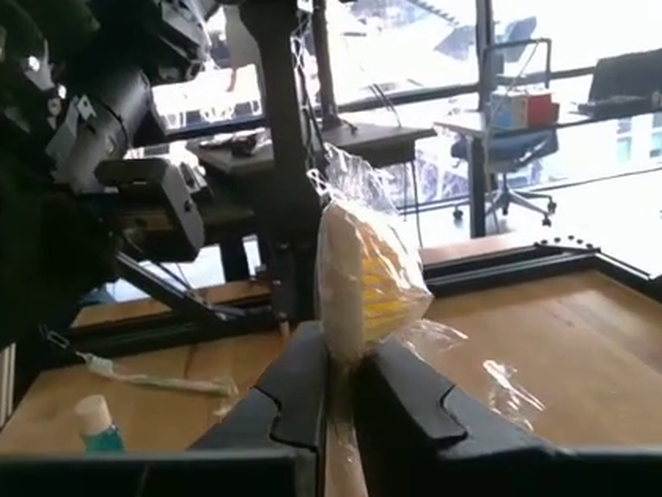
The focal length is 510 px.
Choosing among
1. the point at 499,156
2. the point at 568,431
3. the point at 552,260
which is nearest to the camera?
the point at 568,431

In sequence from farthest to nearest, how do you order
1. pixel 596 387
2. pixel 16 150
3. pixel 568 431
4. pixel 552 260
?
1. pixel 552 260
2. pixel 596 387
3. pixel 568 431
4. pixel 16 150

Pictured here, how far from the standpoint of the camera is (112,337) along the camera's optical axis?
0.621m

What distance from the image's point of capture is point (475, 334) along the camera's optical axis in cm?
57.6

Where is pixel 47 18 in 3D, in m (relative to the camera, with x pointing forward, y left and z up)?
(0.235, 0.136, 0.111)

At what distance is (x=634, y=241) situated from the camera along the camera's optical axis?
2930mm

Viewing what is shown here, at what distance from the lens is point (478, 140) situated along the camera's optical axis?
2.531 metres

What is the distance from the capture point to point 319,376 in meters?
0.077

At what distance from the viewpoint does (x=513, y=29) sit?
344.3 cm

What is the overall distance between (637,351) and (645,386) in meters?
0.058

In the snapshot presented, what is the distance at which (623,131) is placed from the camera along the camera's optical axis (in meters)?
3.563

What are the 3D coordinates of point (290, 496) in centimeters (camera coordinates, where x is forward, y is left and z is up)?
(3.4, 0.3, -1.7)

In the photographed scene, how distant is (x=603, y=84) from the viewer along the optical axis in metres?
2.543

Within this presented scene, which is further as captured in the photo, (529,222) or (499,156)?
(529,222)

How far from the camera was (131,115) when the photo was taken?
267mm

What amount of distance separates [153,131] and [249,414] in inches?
9.88

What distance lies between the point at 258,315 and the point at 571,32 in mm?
3622

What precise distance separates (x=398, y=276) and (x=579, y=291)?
61.8 centimetres

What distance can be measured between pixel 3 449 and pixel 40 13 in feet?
1.382

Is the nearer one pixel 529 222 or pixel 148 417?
pixel 148 417

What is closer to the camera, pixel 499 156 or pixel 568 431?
pixel 568 431

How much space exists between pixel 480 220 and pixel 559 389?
238.2cm

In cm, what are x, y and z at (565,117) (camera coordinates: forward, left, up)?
(234.3, -104.0, 58.5)
